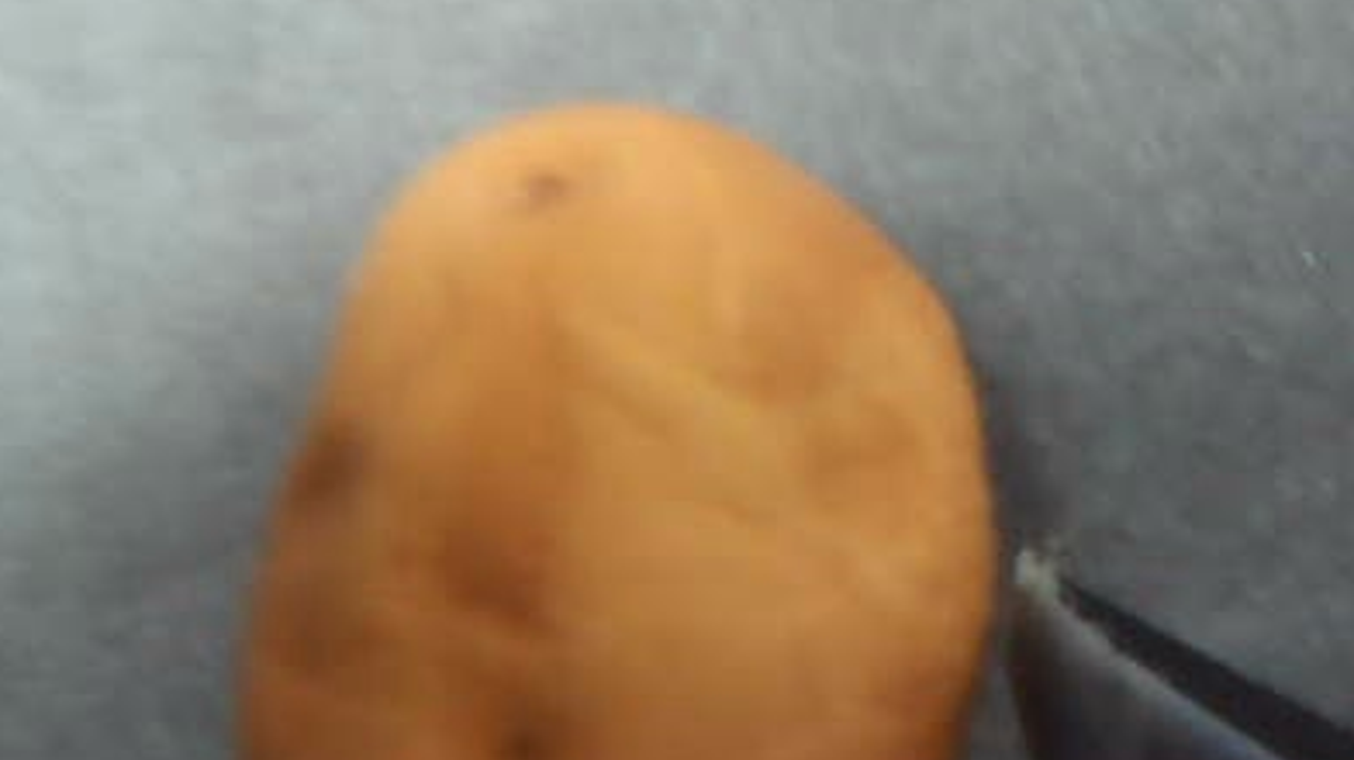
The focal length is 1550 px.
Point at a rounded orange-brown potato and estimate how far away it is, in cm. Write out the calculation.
Location: (630, 568)
Edges: (253, 621), (986, 621)
Span in the image = 986 - 253 = 733 px
Actual span ≈ 5.4 cm
Distance = focal length * actual span / span in the image = 1550 * 5.4 / 733 = 11.4 cm
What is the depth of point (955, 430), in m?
0.116
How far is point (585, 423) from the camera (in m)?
0.109
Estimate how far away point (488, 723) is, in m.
0.103
